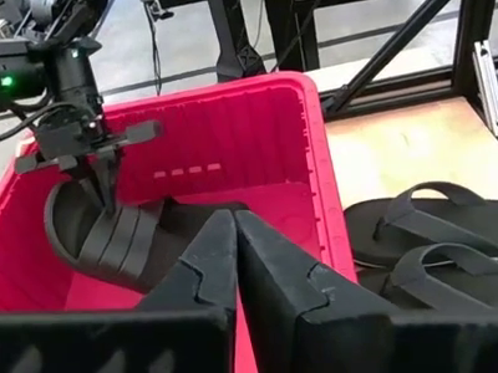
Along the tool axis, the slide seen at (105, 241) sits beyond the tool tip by 0.337 m.
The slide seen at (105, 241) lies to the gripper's left.
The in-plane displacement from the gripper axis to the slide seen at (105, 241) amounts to 0.123 m left and 0.219 m down.
